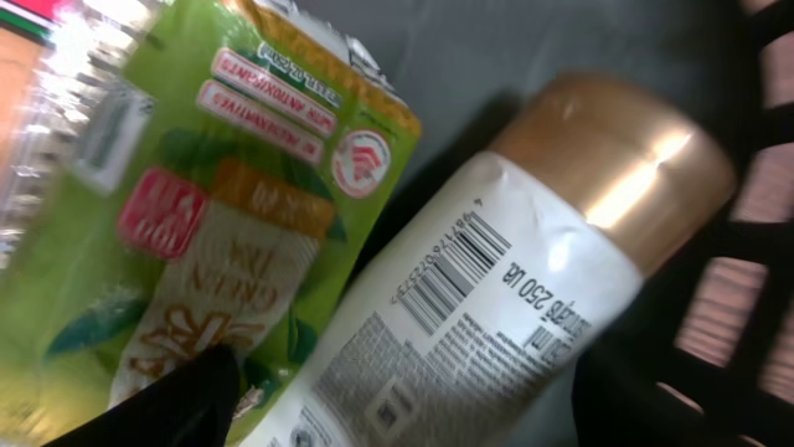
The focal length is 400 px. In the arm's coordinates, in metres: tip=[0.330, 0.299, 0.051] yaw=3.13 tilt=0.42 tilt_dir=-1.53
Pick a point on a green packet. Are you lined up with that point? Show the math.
Green packet: pixel (241, 147)
Going straight down, the gripper lands at: (394, 367)
Gap right in the picture ≈ -0.032 m
Gap up in the picture ≈ 0.050 m
Picture right, in the arm's axes = (cos(yaw), sin(yaw)) = (cos(3.13), sin(3.13)) = (-1.000, 0.012)
Picture up, in the arm's axes = (-sin(yaw), cos(yaw)) = (-0.012, -1.000)
Move = gap right × picture right + gap up × picture up = -0.032 × (-1.000, 0.012) + 0.050 × (-0.012, -1.000) = (0.031, -0.050) m
New position = tip + move = (0.330, 0.299) + (0.031, -0.050) = (0.361, 0.249) m
Distance to move = √(0.031² + (-0.050)²) = 0.059 m
Lined up (within 0.02 m)? 0.059 ≥ 0.02, so no
